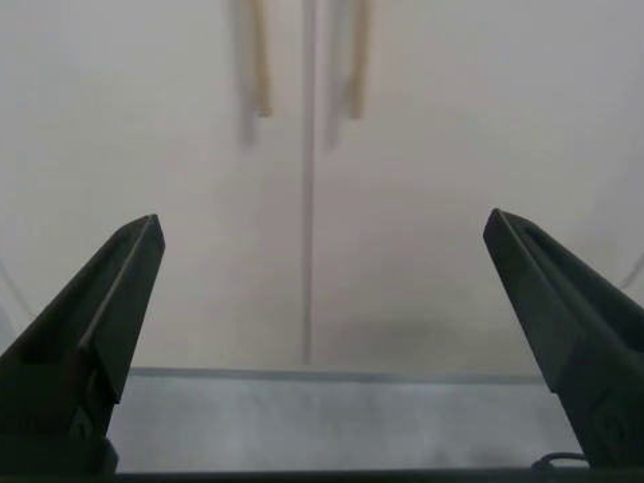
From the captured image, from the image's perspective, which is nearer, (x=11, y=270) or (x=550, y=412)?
(x=11, y=270)

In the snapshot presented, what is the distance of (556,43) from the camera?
370 mm

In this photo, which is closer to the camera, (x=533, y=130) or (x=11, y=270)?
(x=533, y=130)

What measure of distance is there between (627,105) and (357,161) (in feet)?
0.805

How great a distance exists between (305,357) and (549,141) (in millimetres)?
458

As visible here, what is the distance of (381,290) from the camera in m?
0.584

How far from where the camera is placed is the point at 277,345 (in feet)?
2.204

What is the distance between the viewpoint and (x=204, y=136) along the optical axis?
1.378 ft

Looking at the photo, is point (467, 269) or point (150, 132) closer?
point (150, 132)

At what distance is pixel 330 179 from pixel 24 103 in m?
0.302

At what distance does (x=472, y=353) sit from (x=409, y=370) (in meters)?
0.105

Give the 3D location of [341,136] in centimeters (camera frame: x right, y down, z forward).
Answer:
(1.8, -10.1, 42.4)

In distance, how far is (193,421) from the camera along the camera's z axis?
0.783m

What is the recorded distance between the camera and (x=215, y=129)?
16.32 inches

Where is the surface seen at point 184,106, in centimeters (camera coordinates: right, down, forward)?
(-12.8, -12.5, 39.8)

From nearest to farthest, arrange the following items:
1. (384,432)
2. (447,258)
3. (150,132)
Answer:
(150,132) → (447,258) → (384,432)

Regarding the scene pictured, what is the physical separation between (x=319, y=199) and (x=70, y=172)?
26.7 cm

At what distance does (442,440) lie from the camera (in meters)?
0.763

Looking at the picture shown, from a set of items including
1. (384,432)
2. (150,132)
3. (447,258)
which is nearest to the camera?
(150,132)

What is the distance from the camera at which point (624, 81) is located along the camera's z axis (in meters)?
0.394

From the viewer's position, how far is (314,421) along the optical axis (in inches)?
31.04

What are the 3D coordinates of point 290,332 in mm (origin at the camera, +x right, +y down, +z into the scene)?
(-48, 134, 646)

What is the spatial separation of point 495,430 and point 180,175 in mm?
687
